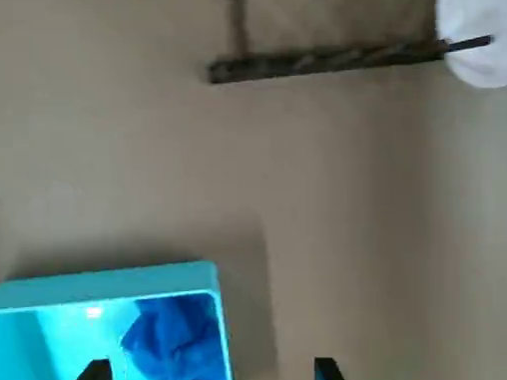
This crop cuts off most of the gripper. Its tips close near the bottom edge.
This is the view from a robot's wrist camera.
**The gripper needs to line up with the dark blue cloth rag; what side-to-side move does that take?
A. 3.0 in right
B. 3.0 in left**
B

**Along the gripper's forward direction, how far do the fingertips have left to the dark blue cloth rag?
A. 18.9 in
B. 28.0 in
C. 12.8 in**
C

